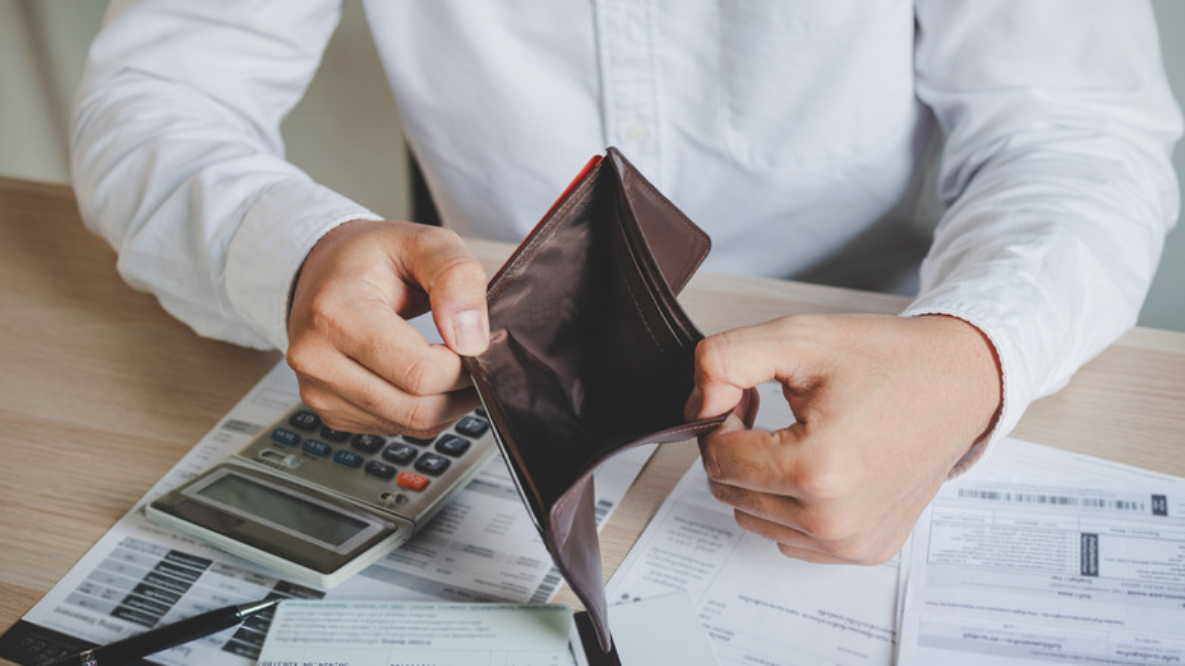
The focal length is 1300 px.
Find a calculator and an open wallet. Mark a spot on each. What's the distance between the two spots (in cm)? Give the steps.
Calculator: pixel (325, 494), depth ≈ 53.3 cm
Open wallet: pixel (588, 353), depth ≈ 50.9 cm
Gap across the image ≈ 12.3 cm
Depth gap = 53.3 − 50.9 = 2.4 cm
Total distance = √(gap across the image² + depth gap²) = √(12.3² + 2.4²) = 12.5 cm
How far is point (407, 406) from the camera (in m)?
0.504
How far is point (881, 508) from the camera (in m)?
0.465
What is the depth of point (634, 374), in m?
0.491
